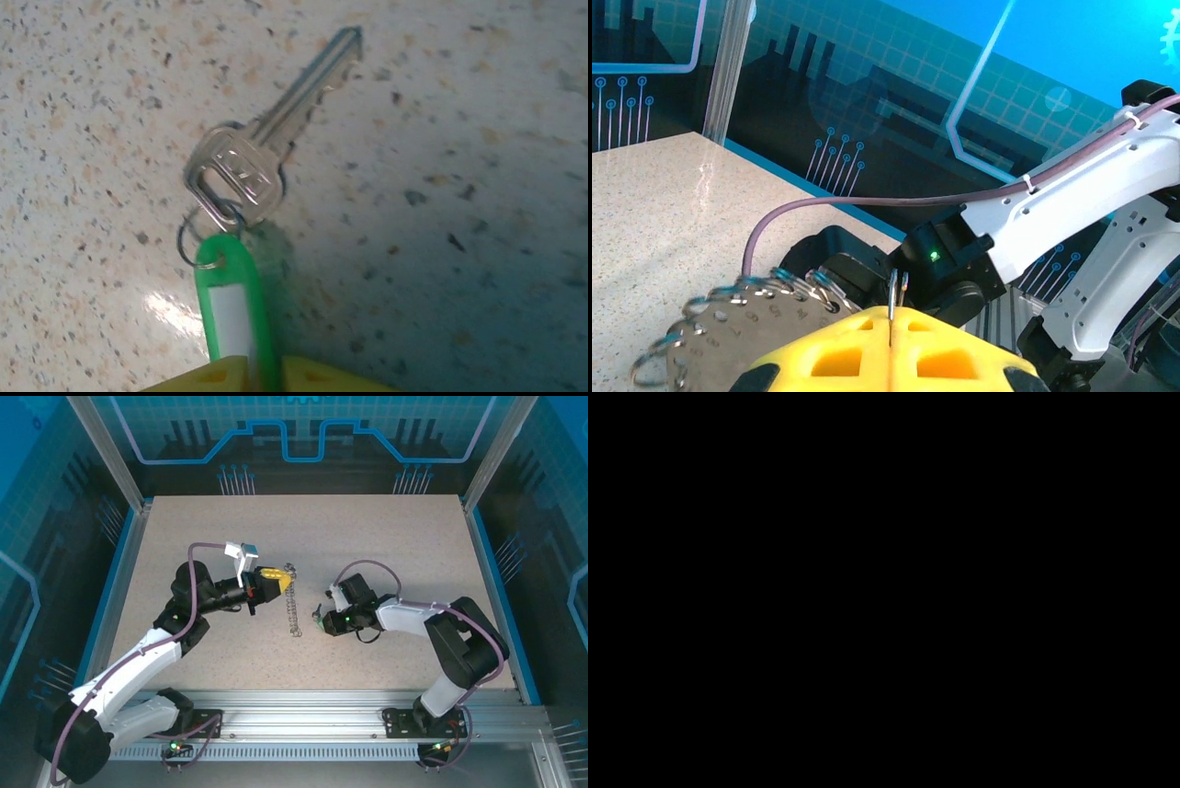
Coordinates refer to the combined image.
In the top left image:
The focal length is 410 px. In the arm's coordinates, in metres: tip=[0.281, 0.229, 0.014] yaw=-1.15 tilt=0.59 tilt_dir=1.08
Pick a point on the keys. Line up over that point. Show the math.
Keys: pixel (268, 149)
Going straight down, the gripper lands at: (263, 375)
Error right in the picture ≈ 0.000 m
Error up in the picture ≈ 0.052 m
Picture right, in the arm's axes = (cos(yaw), sin(yaw)) = (cos(-1.15), sin(-1.15)) = (0.408, -0.913)
Picture up, in the arm's axes = (-sin(yaw), cos(yaw)) = (0.913, 0.408)
Move = error right × picture right + error up × picture up = 0.000 × (0.408, -0.913) + 0.052 × (0.913, 0.408) = (0.047, 0.021) m
New position = tip + move = (0.281, 0.229) + (0.047, 0.021) = (0.328, 0.250) m
Distance to move = √(0.047² + 0.021²) = 0.051 m
Lined up already (within 0.02 m)? 0.051 ≥ 0.02, so no
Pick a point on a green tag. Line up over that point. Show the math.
Green tag: pixel (229, 309)
Going straight down, the gripper lands at: (263, 375)
Error right in the picture ≈ -0.008 m
Error up in the picture ≈ 0.014 m
Picture right, in the arm's axes = (cos(yaw), sin(yaw)) = (cos(-1.15), sin(-1.15)) = (0.408, -0.913)
Picture up, in the arm's axes = (-sin(yaw), cos(yaw)) = (0.913, 0.408)
Move = error right × picture right + error up × picture up = -0.008 × (0.408, -0.913) + 0.014 × (0.913, 0.408) = (0.010, 0.013) m
New position = tip + move = (0.281, 0.229) + (0.010, 0.013) = (0.291, 0.242) m
Distance to move = √(0.010² + 0.013²) = 0.016 m
Lined up already (within 0.02 m)? 0.016 < 0.02, so yes
